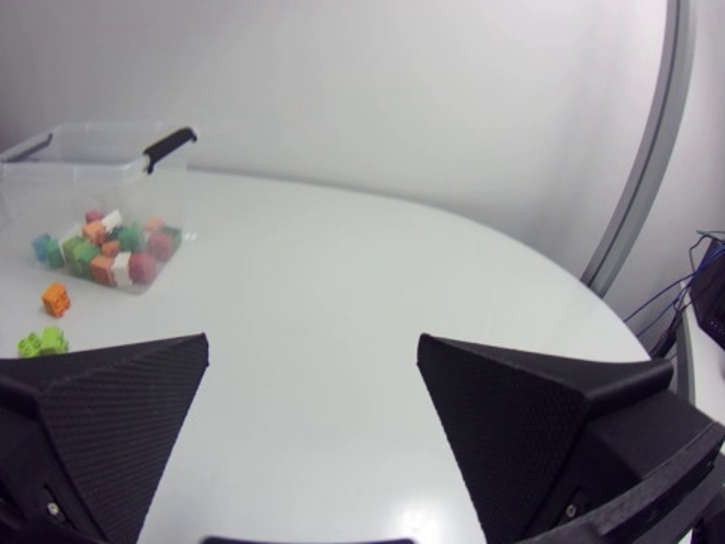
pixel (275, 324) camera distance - 38 centimetres.
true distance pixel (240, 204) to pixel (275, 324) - 30 centimetres.
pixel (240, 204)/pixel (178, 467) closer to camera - Pixel (178, 467).
